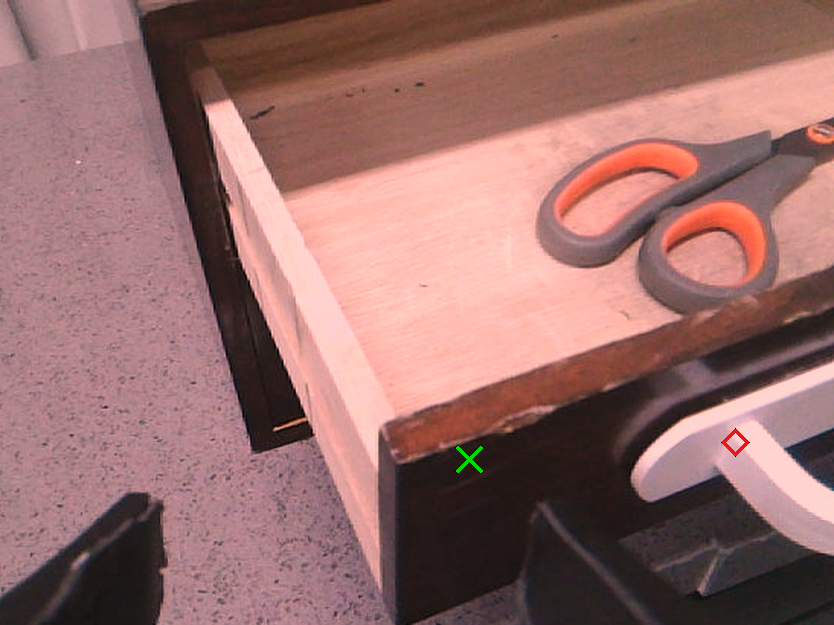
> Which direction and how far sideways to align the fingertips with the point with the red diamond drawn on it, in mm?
right by 83
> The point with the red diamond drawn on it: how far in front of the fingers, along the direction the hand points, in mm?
44
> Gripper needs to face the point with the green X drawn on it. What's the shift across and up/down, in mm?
right by 23, up by 2
